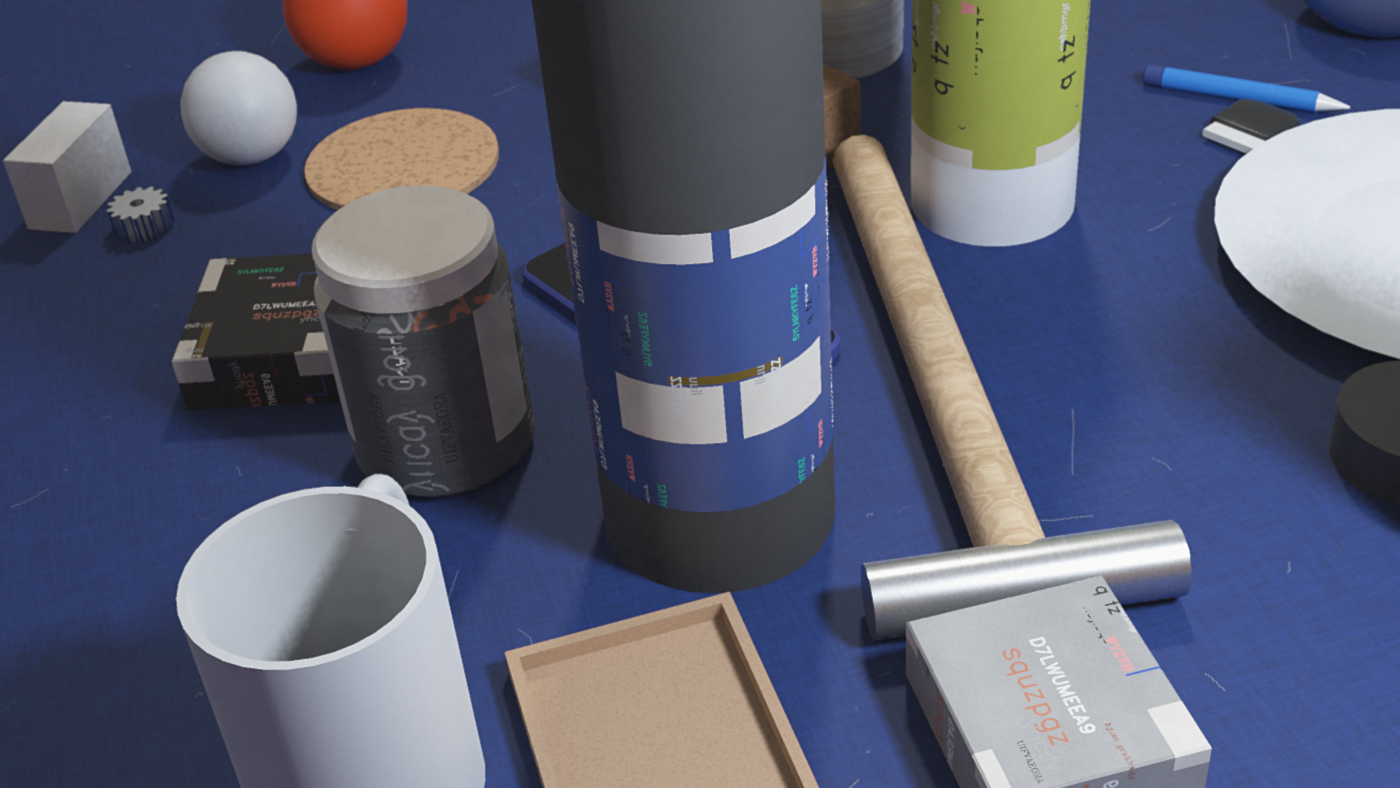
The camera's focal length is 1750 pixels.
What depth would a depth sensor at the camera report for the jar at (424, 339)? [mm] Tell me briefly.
Depth: 631 mm.
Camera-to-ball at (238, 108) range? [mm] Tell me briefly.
I'd estimate 858 mm.
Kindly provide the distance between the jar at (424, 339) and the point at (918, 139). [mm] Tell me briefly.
I'd say 270 mm.
